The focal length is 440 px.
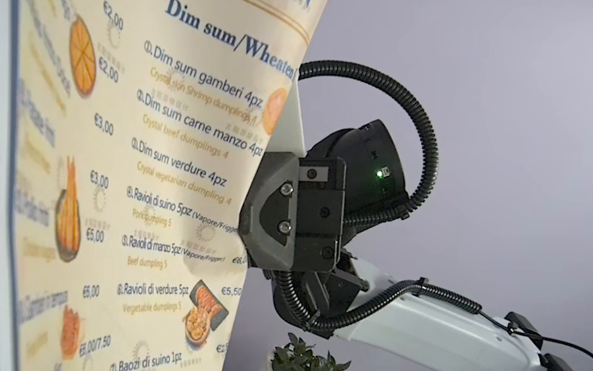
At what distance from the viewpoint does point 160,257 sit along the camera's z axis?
0.564ft

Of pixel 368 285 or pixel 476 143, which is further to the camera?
pixel 476 143

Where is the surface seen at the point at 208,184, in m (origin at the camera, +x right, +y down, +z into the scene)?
(-0.039, 0.000, 0.190)

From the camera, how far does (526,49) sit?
2.397 ft

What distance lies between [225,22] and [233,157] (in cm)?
5.1

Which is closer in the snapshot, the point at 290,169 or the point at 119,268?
the point at 119,268

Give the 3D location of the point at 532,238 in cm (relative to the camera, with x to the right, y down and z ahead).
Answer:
(34.3, 8.4, 79.9)

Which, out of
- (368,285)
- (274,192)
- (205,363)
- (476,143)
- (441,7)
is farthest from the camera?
(476,143)

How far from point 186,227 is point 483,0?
0.64 metres

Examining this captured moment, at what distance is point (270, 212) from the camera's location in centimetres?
27.1

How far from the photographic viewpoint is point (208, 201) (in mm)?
193

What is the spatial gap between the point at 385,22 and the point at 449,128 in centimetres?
17.4

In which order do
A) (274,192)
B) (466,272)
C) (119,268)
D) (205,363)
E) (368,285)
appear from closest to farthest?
1. (119,268)
2. (205,363)
3. (274,192)
4. (368,285)
5. (466,272)

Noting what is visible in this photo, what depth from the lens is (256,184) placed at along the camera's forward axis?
237 millimetres

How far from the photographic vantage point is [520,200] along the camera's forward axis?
2.571ft

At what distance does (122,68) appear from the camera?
0.14m

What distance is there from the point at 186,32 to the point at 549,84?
69.2 cm

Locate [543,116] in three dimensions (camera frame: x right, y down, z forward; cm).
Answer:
(32.6, -8.1, 75.4)

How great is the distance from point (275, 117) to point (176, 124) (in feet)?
0.16

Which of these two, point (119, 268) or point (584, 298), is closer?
point (119, 268)

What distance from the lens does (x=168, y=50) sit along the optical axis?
15.7 cm

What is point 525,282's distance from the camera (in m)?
0.82

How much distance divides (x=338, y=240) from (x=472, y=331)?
7.57 inches
